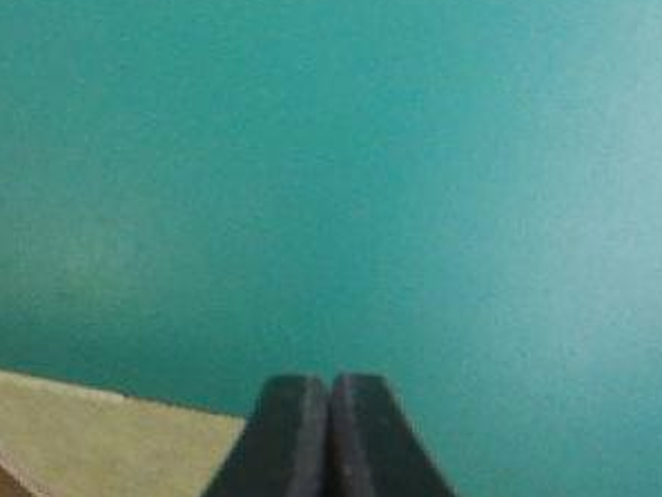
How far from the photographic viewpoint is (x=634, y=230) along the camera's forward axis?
0.288 metres

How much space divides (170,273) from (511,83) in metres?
0.113

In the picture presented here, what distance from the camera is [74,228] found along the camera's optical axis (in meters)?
0.332

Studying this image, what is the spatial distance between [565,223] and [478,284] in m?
0.028

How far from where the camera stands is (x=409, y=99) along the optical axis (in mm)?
311

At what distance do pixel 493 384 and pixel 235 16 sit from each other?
13.1 cm

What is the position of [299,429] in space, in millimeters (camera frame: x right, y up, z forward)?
(-3, -17, 105)

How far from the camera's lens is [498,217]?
301mm

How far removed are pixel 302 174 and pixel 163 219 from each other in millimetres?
44

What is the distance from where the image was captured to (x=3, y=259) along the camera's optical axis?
13.25 inches

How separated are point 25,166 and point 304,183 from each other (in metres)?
0.088

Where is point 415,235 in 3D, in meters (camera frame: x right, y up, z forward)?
(0.024, 0.004, 0.307)

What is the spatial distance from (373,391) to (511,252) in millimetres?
191

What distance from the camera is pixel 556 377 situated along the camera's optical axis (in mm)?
292

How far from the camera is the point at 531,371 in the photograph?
294mm

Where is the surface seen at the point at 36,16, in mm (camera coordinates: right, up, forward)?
(-91, 72, 336)

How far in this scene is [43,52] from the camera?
335 millimetres

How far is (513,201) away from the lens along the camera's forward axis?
0.982 ft
